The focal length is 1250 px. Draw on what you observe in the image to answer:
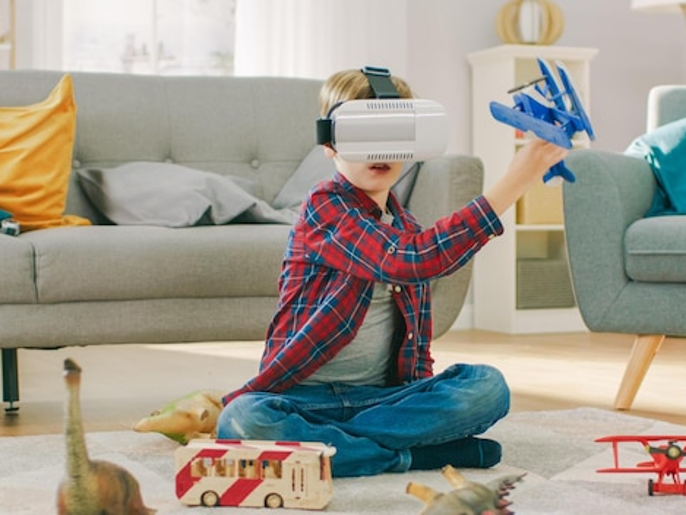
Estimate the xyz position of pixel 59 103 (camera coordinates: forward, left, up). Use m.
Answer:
(2.77, 0.63, 0.34)

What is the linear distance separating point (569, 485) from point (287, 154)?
1.47 m

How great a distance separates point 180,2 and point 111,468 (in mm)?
3557

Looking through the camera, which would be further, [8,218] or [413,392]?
[8,218]

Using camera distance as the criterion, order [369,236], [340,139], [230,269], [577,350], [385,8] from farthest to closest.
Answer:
[385,8] → [577,350] → [230,269] → [369,236] → [340,139]

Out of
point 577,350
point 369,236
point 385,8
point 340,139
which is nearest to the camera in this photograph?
point 340,139

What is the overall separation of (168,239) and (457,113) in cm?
233

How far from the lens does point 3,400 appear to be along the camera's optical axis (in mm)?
2581

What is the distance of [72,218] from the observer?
271 centimetres

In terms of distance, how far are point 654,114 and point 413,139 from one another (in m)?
1.92

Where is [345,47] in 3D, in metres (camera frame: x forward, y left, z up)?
(4.40, -0.01, 0.74)

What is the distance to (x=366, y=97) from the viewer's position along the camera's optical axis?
178 centimetres

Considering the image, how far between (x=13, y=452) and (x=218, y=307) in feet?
1.93

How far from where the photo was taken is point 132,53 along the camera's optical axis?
4431 millimetres

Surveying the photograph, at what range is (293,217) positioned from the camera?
9.10 ft

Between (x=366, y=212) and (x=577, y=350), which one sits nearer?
(x=366, y=212)

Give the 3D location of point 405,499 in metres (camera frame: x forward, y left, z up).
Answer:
(1.63, -0.08, -0.32)

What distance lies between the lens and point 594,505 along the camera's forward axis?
5.25 feet

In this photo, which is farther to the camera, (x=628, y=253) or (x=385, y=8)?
(x=385, y=8)

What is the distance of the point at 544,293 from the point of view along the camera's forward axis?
14.6 ft

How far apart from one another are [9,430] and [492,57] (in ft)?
8.66

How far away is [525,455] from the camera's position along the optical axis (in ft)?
6.42

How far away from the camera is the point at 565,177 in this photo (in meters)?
1.51
